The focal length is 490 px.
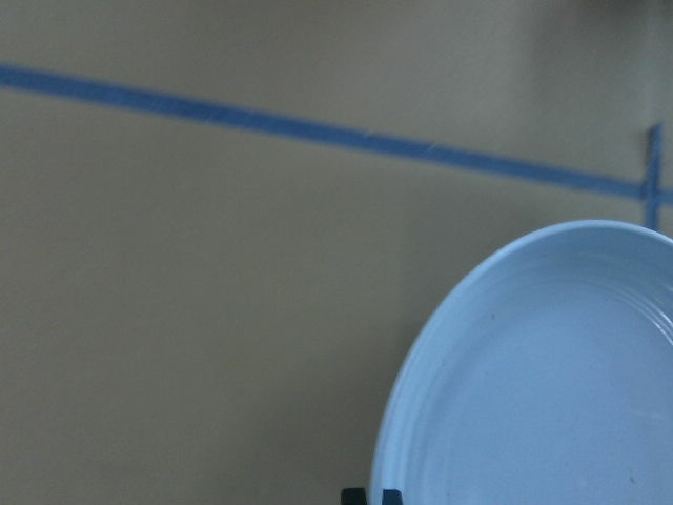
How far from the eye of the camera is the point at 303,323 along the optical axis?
22.5cm

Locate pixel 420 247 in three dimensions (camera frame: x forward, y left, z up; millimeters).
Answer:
(241, -41, 4)

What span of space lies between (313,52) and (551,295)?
0.156 meters

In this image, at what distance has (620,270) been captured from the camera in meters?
0.204

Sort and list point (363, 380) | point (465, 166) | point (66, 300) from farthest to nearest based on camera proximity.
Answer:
point (465, 166) > point (363, 380) > point (66, 300)

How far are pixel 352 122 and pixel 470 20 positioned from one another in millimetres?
89

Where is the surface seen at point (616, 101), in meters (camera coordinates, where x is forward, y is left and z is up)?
(0.274, -0.157, 0.086)

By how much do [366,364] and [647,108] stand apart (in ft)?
0.712

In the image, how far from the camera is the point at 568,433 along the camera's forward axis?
203mm

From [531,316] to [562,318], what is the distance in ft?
0.050

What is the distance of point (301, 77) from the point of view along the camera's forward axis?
0.236 meters

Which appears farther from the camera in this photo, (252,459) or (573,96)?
(573,96)

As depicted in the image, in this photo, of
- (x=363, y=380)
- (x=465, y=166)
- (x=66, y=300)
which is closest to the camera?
(x=66, y=300)

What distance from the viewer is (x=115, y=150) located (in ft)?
0.703

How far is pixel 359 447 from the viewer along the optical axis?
0.739 ft

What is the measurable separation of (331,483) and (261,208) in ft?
0.422

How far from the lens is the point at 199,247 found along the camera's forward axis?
0.218 m

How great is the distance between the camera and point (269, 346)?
0.725ft

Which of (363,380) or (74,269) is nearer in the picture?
(74,269)

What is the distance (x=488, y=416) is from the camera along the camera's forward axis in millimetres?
192

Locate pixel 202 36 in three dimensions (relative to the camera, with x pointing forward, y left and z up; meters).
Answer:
(0.227, 0.062, 0.102)

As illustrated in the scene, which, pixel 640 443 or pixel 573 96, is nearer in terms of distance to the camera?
pixel 640 443

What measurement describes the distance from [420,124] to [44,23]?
0.580 feet
